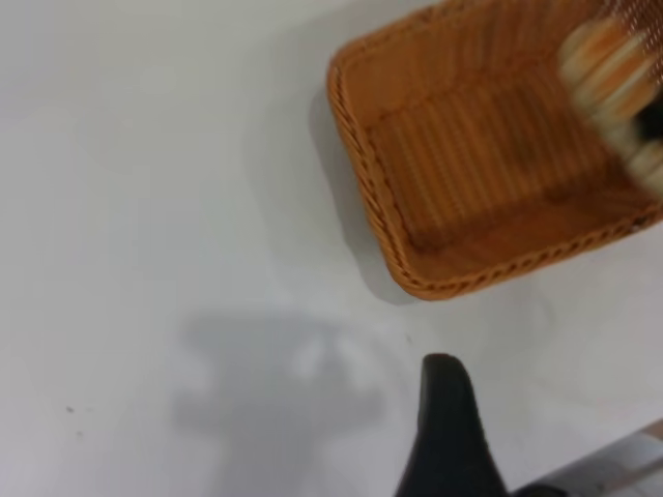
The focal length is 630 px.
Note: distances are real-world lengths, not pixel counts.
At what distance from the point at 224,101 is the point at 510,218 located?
26.3 centimetres

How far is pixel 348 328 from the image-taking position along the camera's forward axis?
1.768ft

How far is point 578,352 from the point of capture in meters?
0.554

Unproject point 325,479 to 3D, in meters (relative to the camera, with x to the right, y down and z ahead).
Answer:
(-0.010, 0.184, 0.524)

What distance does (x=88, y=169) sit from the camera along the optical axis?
0.531 metres

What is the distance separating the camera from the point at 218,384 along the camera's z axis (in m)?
0.524

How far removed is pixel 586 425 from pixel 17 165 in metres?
0.524

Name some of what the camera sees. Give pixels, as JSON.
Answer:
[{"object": "basket", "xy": [379, 175]}]

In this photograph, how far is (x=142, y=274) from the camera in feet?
1.729

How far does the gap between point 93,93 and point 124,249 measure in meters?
0.134

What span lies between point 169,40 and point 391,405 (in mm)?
364

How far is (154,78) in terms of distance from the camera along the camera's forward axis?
54.3 cm

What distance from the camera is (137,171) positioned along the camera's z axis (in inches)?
21.04

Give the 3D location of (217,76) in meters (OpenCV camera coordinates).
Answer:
(-0.105, -0.155, 0.549)

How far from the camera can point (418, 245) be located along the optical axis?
20.88 inches
